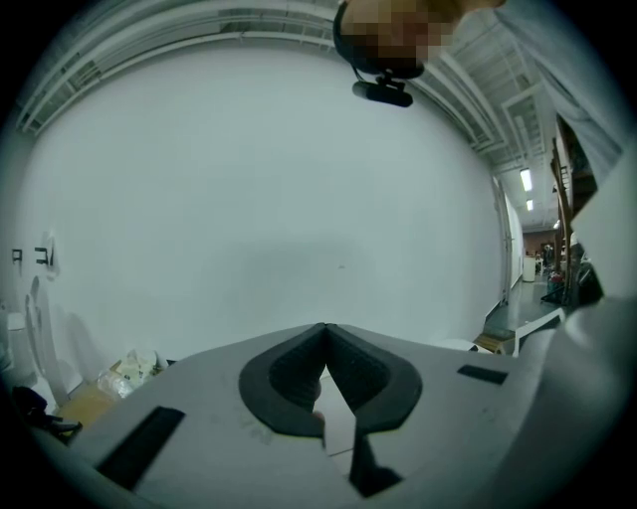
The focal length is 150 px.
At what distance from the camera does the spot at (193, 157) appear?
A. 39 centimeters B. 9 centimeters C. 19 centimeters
A
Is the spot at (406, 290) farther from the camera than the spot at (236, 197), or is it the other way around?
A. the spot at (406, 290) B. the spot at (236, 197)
A
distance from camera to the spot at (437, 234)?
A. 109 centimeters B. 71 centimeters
B
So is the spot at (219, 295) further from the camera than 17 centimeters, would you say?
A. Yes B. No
A
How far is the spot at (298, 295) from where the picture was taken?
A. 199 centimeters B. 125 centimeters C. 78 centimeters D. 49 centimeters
D
